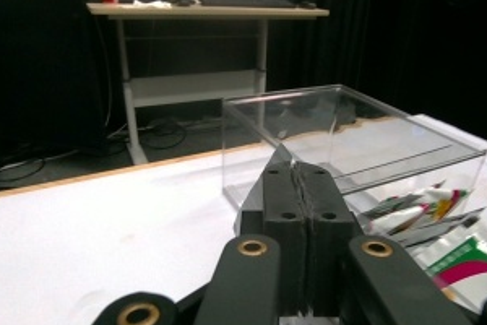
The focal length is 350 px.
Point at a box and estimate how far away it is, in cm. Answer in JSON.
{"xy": [343, 132], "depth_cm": 43.1}
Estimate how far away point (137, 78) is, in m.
1.714
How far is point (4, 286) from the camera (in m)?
0.279
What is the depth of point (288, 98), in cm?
38.4
